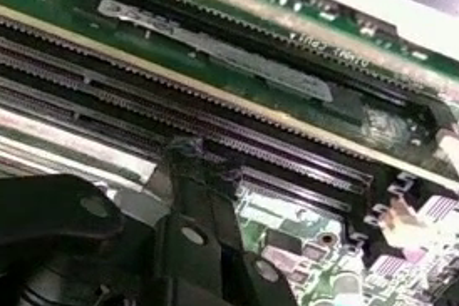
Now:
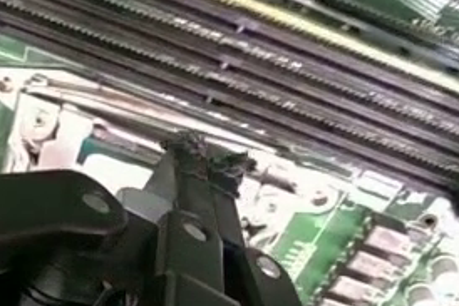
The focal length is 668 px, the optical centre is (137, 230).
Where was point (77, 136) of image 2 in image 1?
out of view
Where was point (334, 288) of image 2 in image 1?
hidden
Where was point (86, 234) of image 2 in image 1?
on the gripper
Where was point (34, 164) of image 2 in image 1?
out of view
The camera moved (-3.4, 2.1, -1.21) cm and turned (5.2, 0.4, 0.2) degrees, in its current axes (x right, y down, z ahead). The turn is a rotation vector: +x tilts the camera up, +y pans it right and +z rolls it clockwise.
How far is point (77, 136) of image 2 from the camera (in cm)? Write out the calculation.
In image 1: out of view, so can't triangulate
Depth ~ 18.2 cm
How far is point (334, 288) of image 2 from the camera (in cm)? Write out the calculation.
In image 1: hidden, so can't triangulate
Depth ~ 20.1 cm
